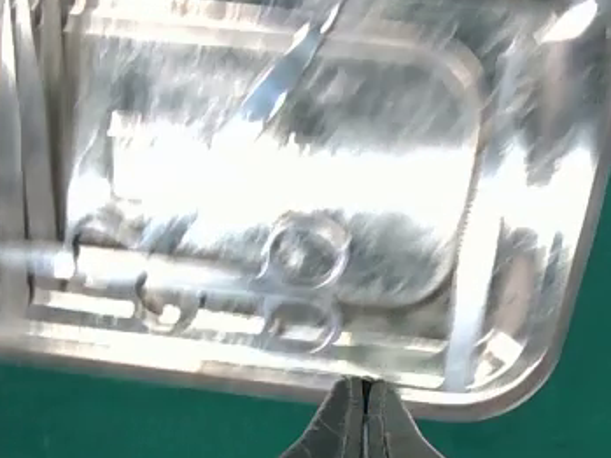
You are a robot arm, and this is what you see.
How far from the camera would you say pixel [160, 450] is?
Answer: 0.293 m
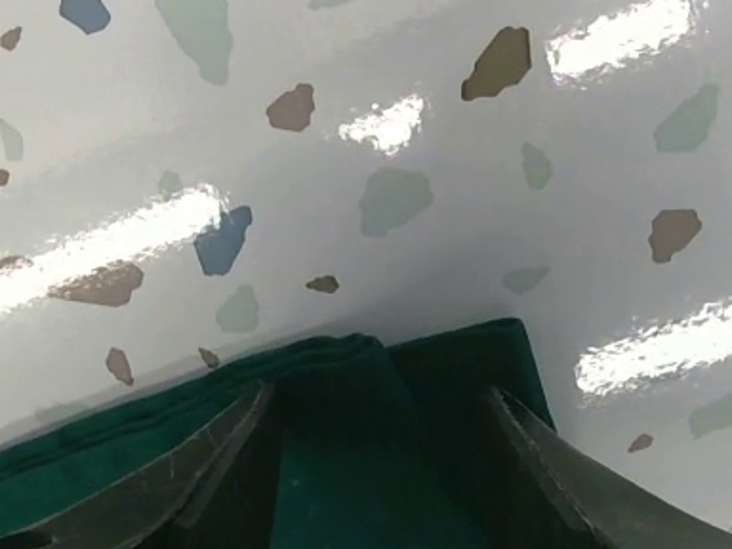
How far from the camera would you say pixel [75, 427] is?
Answer: 0.163 m
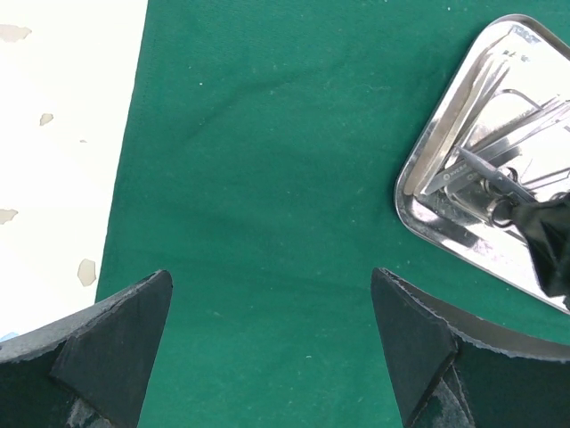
How far from the camera would you say pixel [527, 333] is?
Answer: 0.307 m
